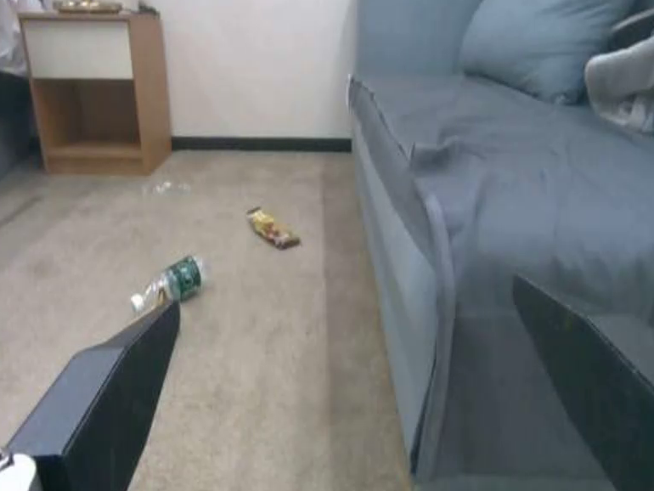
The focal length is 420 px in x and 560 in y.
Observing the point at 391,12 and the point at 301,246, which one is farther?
the point at 391,12

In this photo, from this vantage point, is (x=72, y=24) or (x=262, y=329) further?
(x=72, y=24)

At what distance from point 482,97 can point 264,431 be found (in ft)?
2.613

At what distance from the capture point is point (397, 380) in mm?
607

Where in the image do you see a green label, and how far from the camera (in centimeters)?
(171,281), 88.0 centimeters

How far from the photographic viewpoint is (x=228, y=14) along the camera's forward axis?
1.746 meters

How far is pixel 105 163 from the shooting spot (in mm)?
1590

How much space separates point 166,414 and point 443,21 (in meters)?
1.441

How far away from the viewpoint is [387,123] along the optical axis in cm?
76.3

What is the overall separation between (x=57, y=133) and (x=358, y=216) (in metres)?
1.235

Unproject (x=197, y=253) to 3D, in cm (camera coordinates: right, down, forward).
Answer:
(-34.6, 1.6, 110.2)

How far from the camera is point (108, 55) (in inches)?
57.53

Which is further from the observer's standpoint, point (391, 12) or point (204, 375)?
point (391, 12)

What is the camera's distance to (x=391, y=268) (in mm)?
609

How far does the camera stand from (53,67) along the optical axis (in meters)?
1.466

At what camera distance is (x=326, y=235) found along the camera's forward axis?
121.0 cm

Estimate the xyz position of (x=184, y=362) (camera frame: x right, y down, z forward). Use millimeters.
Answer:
(-262, 161, 756)

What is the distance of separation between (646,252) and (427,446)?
24.4 cm

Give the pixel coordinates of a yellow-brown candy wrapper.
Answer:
(273,228)
